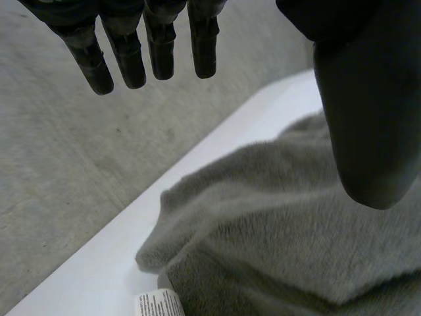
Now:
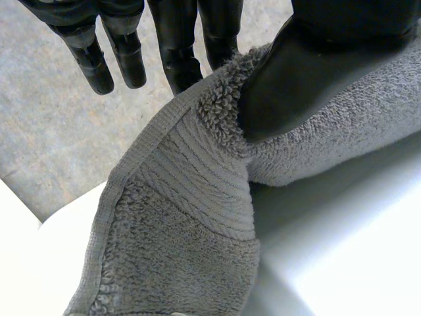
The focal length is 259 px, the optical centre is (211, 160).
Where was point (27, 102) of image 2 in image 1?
out of view
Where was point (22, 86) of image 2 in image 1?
out of view
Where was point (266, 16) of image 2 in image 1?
[160, 91]
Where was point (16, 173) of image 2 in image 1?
out of view
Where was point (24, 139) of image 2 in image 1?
out of view
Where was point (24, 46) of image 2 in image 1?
out of view
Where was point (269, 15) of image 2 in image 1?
[162, 90]
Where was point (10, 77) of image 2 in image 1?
out of view
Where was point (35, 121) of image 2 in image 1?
out of view
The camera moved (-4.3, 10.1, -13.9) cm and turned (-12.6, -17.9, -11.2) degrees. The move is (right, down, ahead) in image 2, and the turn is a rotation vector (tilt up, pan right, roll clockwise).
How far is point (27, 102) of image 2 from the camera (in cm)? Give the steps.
Match in image 1: out of view, so can't triangulate
Depth ≈ 59.3 cm
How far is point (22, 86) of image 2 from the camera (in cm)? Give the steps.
Match in image 1: out of view, so can't triangulate
Depth ≈ 58.3 cm
